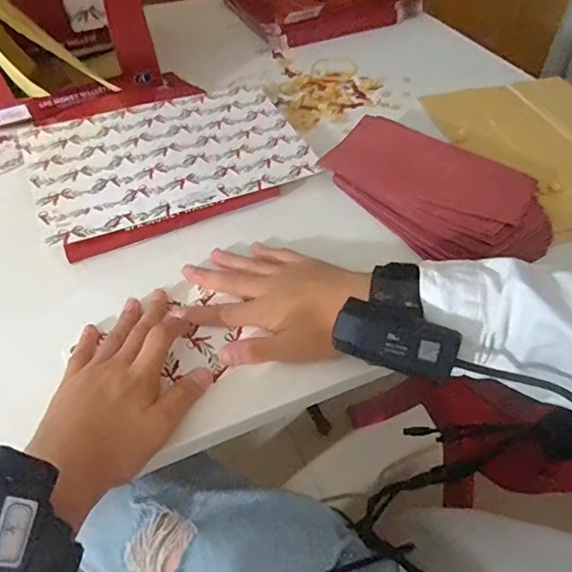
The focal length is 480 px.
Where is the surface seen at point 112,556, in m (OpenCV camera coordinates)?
(-0.125, 0.195, 0.347)

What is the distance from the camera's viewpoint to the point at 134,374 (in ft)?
0.99

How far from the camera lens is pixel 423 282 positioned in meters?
0.30

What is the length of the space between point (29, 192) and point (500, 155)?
1.548ft

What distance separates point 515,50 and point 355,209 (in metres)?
1.34

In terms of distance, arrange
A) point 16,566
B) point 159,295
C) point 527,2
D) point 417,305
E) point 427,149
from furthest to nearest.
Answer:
point 527,2
point 427,149
point 159,295
point 417,305
point 16,566

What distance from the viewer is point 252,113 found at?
523mm

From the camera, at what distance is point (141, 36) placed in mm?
530

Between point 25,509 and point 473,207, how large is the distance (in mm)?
373

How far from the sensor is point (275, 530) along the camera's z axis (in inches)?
14.04

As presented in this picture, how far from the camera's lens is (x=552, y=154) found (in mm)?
506

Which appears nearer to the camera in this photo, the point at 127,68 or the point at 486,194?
the point at 486,194

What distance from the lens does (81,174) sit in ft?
1.47

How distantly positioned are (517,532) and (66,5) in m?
0.77

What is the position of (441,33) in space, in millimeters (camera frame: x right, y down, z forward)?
(226, -366, 706)

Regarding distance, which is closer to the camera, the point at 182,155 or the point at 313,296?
the point at 313,296

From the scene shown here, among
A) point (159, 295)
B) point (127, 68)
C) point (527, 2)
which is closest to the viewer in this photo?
point (159, 295)

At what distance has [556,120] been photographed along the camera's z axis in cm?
53.7

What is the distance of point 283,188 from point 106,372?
0.791 ft

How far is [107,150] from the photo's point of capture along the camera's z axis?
0.47 meters

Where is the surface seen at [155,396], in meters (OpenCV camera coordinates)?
(-0.081, 0.068, 0.300)

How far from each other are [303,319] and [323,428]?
1.868ft

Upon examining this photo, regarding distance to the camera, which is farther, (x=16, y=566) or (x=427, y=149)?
(x=427, y=149)
